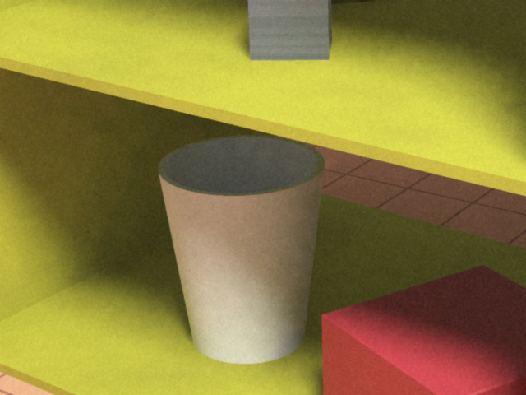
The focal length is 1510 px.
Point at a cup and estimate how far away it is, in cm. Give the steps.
Pixel: (244, 241)
Edges: (241, 135), (241, 363)
Apparent span = 363 - 135 = 228 px
Physical span ≈ 11.3 cm
Distance from the camera = focal length × physical span / apparent span = 1510 × 11.3 / 228 = 74.8 cm
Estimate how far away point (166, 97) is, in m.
0.599
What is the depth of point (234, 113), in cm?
57.8
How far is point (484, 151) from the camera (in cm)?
53.1
